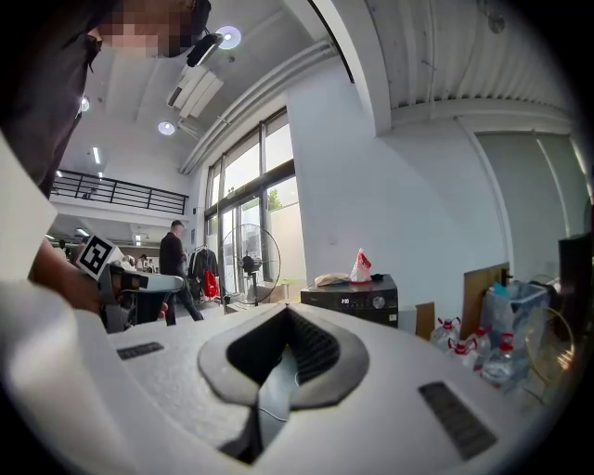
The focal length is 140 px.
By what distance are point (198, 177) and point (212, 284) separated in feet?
11.872

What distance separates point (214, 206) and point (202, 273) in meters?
1.862

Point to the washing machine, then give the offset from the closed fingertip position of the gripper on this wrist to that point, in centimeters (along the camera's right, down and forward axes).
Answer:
(352, 298), offset (34.6, 29.2, 61.2)

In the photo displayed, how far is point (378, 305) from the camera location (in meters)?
0.636

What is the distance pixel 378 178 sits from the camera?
4.346 ft

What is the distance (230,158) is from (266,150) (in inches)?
60.83

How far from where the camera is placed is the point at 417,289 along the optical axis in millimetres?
1053

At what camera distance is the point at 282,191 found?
8.123 ft

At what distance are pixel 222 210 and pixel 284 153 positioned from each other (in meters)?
2.142

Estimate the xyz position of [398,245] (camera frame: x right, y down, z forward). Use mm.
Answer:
(1053, 85, 1193)

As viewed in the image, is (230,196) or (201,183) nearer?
(230,196)

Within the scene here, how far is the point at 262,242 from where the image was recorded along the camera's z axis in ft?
8.578

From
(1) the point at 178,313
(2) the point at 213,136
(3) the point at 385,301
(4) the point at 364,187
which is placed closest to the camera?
(3) the point at 385,301

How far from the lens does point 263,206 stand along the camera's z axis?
2.643m

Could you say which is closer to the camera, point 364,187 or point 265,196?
point 364,187

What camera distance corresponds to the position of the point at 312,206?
68.66 inches

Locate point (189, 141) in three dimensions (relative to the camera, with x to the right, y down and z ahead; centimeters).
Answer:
(-360.7, -338.2, 376.7)

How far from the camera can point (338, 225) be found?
5.076 ft
